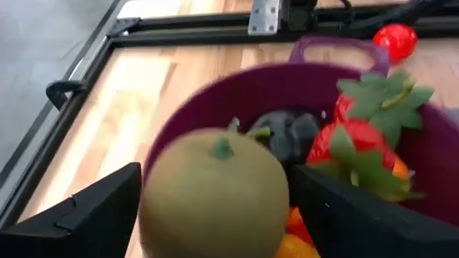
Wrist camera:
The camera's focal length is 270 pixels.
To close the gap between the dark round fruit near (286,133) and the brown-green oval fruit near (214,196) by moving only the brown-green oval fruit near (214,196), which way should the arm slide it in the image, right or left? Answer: right
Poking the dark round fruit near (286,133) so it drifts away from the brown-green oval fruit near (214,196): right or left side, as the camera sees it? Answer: left
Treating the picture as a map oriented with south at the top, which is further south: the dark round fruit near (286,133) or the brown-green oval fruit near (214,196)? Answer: the dark round fruit
